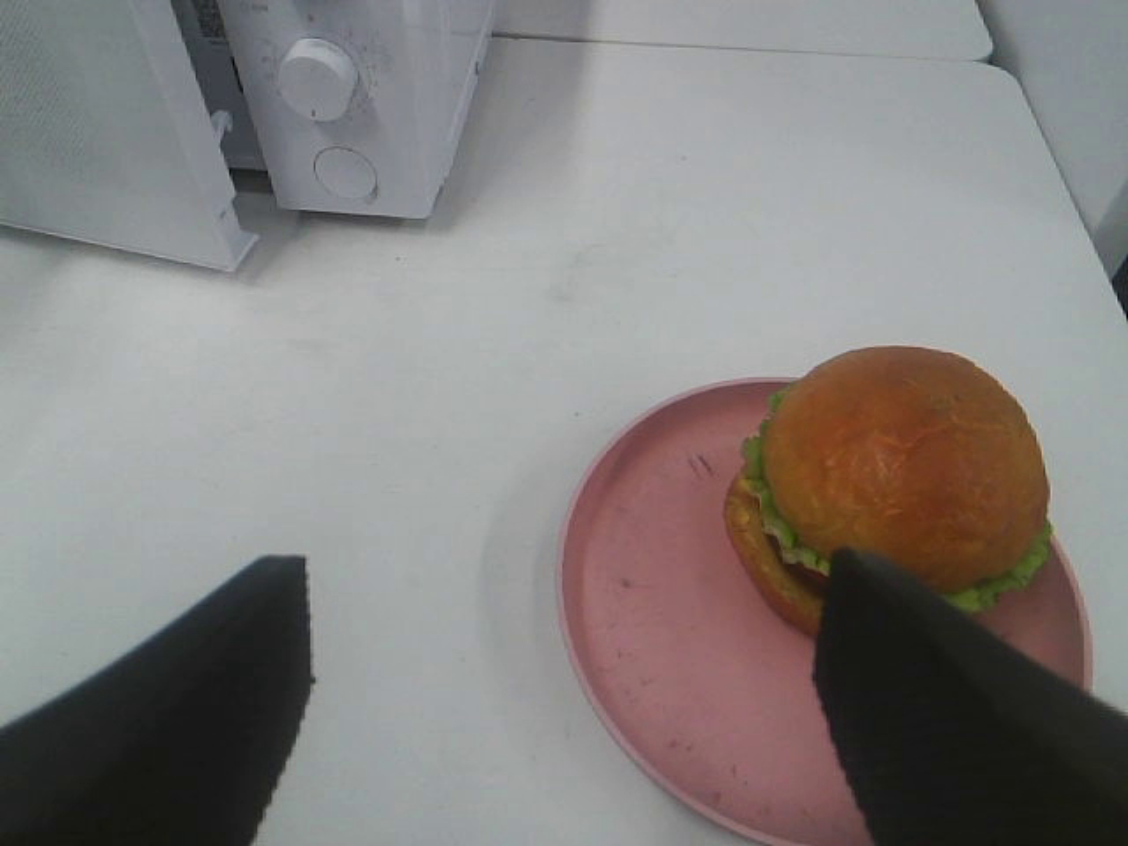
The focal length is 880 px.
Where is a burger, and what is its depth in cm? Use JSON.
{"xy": [903, 469], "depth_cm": 31.1}
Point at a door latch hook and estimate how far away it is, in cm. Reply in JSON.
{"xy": [221, 124], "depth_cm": 48.1}
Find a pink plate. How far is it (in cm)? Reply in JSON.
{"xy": [651, 598], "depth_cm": 37.8}
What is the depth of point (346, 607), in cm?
37.9
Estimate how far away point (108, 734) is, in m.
0.075
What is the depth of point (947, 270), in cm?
53.1
